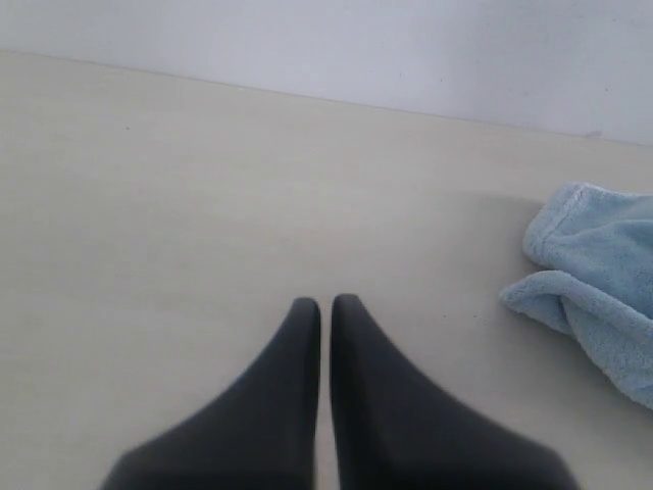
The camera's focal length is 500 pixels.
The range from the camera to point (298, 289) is 14.8 inches.
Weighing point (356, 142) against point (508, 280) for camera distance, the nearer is point (508, 280).
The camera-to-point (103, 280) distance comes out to 14.1 inches.
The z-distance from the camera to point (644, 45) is 22.9 inches.
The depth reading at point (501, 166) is 22.6 inches.
